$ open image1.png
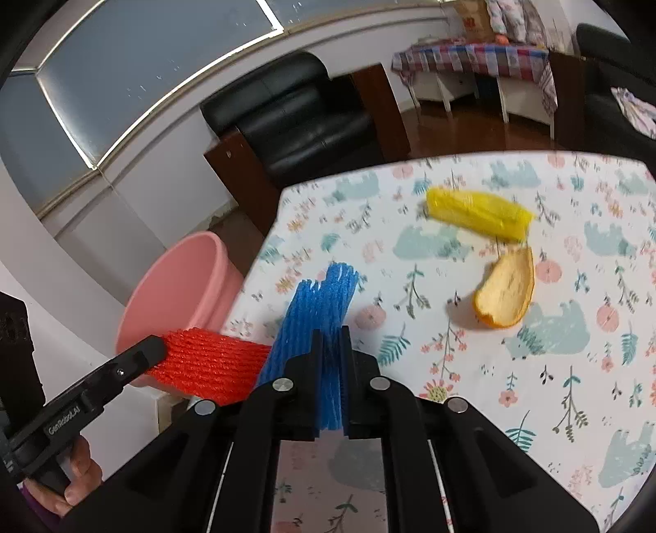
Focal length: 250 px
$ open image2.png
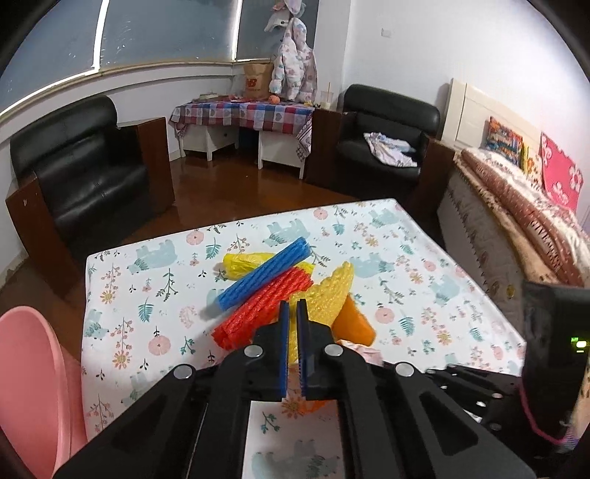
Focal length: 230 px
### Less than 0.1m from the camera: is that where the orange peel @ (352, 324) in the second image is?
no

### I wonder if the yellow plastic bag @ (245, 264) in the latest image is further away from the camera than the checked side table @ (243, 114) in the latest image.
no

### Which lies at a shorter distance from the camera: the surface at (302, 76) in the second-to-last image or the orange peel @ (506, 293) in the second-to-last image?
the orange peel @ (506, 293) in the second-to-last image

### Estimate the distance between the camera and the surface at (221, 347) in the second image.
0.178m

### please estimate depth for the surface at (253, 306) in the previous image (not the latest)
0.230m

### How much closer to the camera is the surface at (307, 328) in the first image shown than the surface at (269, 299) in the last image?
0.038m

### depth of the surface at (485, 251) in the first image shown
0.167m

